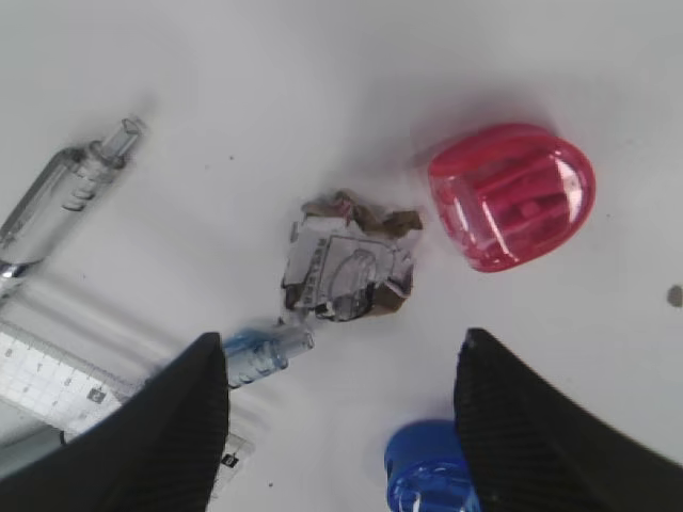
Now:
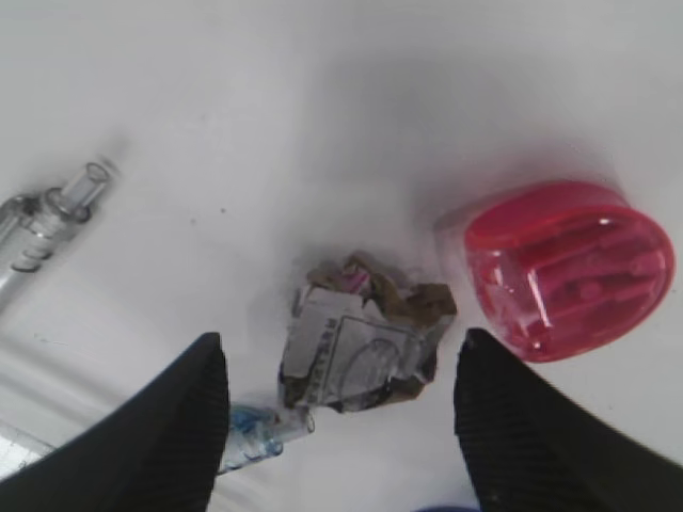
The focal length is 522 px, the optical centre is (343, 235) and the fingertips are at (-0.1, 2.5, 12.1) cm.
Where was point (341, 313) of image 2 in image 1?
[329, 233]
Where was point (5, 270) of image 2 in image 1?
[57, 209]
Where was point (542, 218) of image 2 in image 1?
[488, 149]
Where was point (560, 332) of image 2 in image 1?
[509, 245]
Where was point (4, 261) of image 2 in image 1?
[56, 202]
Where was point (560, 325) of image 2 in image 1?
[509, 240]
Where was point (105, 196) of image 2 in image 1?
[137, 148]
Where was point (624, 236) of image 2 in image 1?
[553, 161]
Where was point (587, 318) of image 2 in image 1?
[529, 232]
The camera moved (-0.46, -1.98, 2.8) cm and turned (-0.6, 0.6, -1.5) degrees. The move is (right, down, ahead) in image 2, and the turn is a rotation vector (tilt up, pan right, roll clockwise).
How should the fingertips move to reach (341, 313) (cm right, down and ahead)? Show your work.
In image 1: (329, 233)
Lens distortion: small
Corrected for the turn = (329, 233) rotated by (0.6, -0.6, 1.5) degrees = (324, 227)
Disparity in y = 227 - 313 = -86 px
Pixels from centre = 227 - 235 = -8 px
Depth = (focal length * move down - pixels from centre * move ahead) / disparity = (522 * (-1.98) - (-8) * 2.8) / (-86) = (-1033.56 - (-22.4)) / (-86) = -1011.16 / (-86) = 11.8 cm
Right of the camera = (x - centre x) * depth / focal length = (341 - 343) * 11.8 / 522 = 0.0 cm
Down from the camera = (y - centre y) * depth / focal length = (313 - 235) * 11.8 / 522 = 1.8 cm
Offset = (right, down, depth) - fingertips = (0.0, 1.8, 11.8) - (-0.1, 2.5, 12.1) = (0.1, -0.7, -0.3) cm
Between the fingers? yes
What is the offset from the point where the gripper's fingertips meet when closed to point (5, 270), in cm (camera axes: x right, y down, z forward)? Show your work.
In image 1: (57, 209)
Lens distortion: small
Corrected for the turn = (57, 209) rotated by (0.6, -0.6, 1.5) degrees = (51, 196)
Disparity in y = 196 - 270 = -74 px
Pixels from centre = 196 - 235 = -39 px
Depth = (focal length * move down - pixels from centre * move ahead) / disparity = (522 * (-1.98) - (-39) * 2.8) / (-74) = (-1033.56 - (-109.2)) / (-74) = -924.36 / (-74) = 12.5 cm
Right of the camera = (x - centre x) * depth / focal length = (5 - 343) * 12.5 / 522 = -8.1 cm
Down from the camera = (y - centre y) * depth / focal length = (270 - 235) * 12.5 / 522 = 0.8 cm
Offset = (right, down, depth) - fingertips = (-8.1, 0.8, 12.5) - (-0.1, 2.5, 12.1) = (-8.0, -1.7, 0.4) cm
Between the fingers? no
